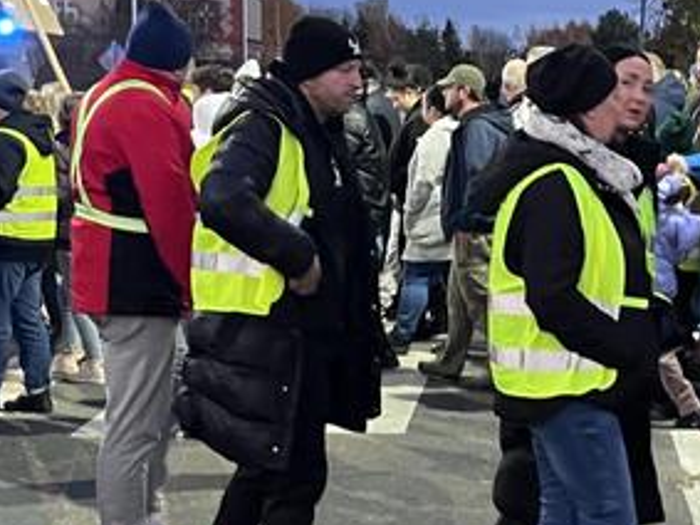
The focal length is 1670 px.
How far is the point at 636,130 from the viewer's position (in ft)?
17.2

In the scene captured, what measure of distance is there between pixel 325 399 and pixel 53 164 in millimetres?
4737

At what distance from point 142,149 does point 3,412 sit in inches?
166

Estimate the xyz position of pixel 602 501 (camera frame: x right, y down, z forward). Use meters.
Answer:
(0.68, 0.64, 4.45)

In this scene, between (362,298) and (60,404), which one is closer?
(362,298)

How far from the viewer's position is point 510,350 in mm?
4436

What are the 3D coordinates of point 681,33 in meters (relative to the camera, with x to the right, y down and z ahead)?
(9.21, -6.38, 46.44)

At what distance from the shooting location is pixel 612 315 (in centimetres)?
438

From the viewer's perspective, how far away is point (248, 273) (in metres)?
5.02

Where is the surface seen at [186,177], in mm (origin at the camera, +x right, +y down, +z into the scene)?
(-539, -281, 5716)

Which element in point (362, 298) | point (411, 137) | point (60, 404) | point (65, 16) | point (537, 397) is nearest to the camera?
point (537, 397)

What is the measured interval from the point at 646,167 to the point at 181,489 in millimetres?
3069

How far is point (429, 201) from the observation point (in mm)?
11382

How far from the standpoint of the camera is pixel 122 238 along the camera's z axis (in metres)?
5.77

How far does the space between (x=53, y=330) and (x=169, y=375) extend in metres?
5.90

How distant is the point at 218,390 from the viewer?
5048 millimetres

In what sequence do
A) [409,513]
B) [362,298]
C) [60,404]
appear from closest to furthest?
1. [362,298]
2. [409,513]
3. [60,404]

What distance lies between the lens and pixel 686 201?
547cm

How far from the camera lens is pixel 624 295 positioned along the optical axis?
444 cm

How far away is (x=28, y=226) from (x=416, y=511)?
3.22 meters

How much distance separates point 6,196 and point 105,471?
363 centimetres

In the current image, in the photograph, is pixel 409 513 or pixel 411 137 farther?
pixel 411 137
